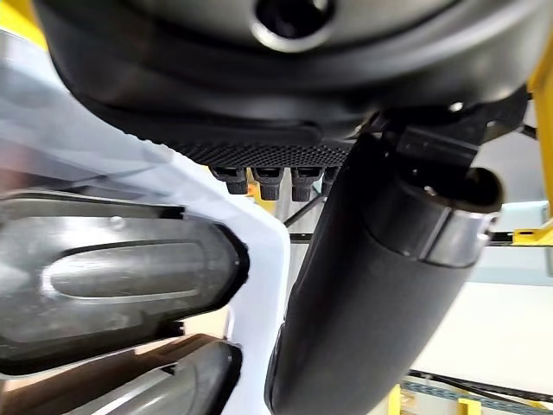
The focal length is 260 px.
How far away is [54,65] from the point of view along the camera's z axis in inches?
2.10

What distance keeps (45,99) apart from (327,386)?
20.4 cm

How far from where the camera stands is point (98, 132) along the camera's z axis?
18.9 centimetres

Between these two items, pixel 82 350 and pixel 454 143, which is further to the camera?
pixel 82 350

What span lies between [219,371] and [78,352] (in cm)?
19.2

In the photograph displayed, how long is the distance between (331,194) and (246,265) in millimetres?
387

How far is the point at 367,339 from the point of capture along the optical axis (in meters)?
0.069

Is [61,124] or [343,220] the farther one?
[61,124]

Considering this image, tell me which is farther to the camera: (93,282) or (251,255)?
(251,255)

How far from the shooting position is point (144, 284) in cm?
27.2

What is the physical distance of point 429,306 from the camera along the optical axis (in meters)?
0.062

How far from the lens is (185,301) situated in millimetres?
323

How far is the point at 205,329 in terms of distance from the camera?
37.6 cm

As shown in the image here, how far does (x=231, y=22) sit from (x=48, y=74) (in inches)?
6.32

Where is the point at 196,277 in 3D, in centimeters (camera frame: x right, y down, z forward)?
(-12.2, 7.5, 34.0)

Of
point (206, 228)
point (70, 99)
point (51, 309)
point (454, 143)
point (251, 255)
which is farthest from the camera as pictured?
point (251, 255)

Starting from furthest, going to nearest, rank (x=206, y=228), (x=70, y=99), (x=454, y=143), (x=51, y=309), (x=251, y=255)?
1. (x=251, y=255)
2. (x=206, y=228)
3. (x=51, y=309)
4. (x=70, y=99)
5. (x=454, y=143)

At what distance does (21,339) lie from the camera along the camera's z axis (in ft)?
0.612

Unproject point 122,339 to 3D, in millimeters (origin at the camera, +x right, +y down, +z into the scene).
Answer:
(-163, 116, 254)

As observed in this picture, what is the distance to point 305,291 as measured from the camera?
76 mm

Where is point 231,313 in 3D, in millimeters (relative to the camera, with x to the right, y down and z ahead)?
(-100, 157, 439)

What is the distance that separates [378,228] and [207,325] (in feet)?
1.273
